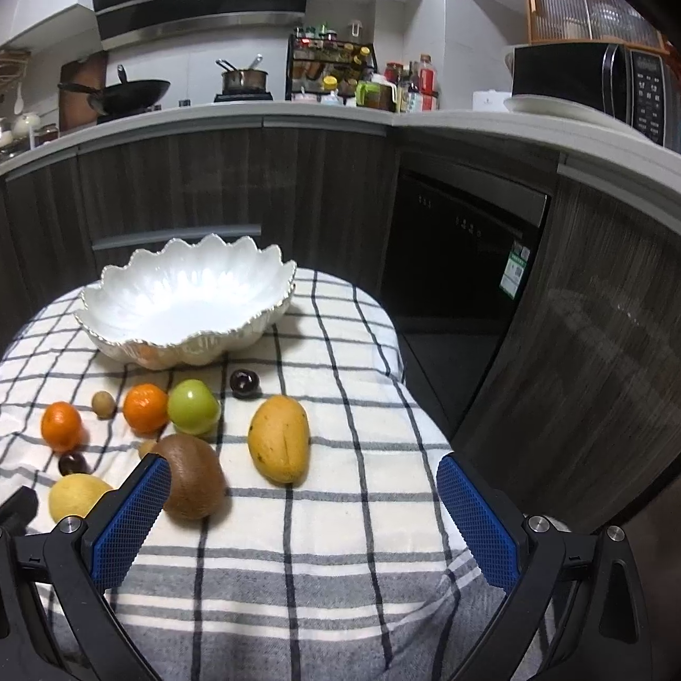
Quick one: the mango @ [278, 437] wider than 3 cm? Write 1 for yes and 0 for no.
1
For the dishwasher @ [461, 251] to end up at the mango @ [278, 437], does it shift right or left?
left
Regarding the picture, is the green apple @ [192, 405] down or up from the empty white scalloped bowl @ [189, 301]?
down
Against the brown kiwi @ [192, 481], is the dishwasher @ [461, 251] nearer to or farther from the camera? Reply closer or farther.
farther
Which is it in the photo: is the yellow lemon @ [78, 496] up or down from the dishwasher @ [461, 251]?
down
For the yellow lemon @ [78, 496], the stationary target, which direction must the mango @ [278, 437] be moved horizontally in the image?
left
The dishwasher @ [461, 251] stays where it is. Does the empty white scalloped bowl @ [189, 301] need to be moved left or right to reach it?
right
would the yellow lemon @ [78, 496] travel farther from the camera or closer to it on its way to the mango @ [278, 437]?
farther
